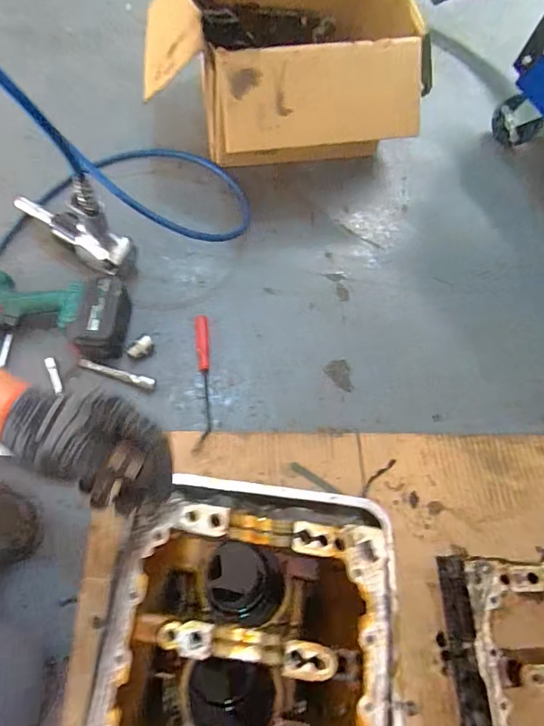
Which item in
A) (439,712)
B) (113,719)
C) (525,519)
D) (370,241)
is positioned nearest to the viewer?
(113,719)

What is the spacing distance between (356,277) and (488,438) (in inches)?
13.28

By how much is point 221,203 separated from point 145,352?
35.2cm

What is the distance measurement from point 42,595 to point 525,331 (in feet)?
2.79

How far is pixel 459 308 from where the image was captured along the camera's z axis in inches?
32.21

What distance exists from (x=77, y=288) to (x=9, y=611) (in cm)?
45.5

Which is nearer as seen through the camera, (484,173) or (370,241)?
(370,241)

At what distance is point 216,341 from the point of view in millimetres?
723

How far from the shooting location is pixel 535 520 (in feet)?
2.23

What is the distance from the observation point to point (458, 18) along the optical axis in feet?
3.72

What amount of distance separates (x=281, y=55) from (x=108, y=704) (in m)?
0.83

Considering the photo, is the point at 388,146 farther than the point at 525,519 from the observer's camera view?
Yes

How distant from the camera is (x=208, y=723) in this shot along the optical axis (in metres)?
0.50

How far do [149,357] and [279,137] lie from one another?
419 mm

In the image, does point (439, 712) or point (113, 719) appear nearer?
point (113, 719)

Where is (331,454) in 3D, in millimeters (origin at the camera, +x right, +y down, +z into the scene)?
(80, 133, 668)

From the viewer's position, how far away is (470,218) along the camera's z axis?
0.93 metres

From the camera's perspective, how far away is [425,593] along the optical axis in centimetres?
61.9

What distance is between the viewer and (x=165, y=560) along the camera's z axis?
45.3cm

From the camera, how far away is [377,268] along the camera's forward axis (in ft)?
2.73

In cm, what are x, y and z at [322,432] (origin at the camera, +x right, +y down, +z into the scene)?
(7.0, 10.4, 68.1)

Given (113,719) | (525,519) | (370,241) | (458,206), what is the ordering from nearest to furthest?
(113,719), (525,519), (370,241), (458,206)

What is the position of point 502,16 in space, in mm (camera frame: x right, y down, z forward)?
(537, -829, 1094)
